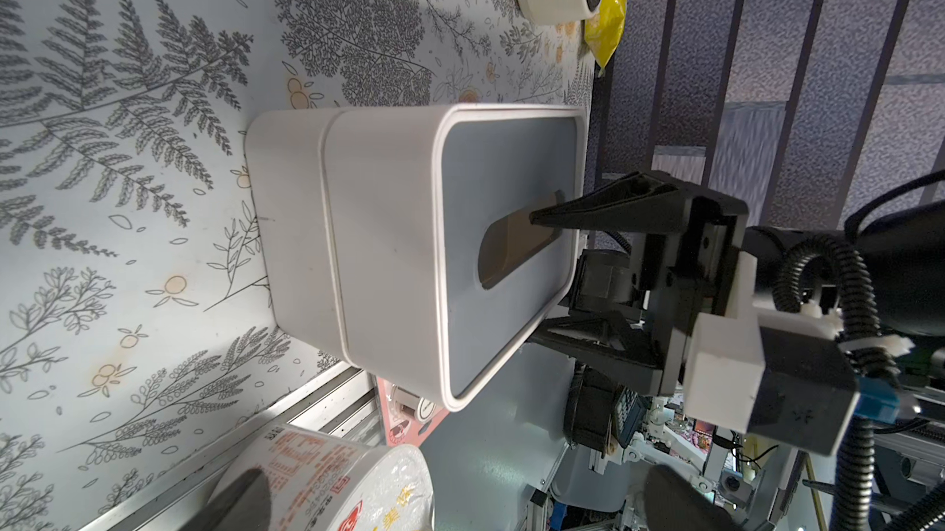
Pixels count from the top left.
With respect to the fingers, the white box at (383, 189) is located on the left.
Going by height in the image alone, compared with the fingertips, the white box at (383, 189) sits higher.
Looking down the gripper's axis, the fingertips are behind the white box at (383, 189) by 0.080 m.
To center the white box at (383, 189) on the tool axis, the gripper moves 0.026 m to the left and 0.046 m up.
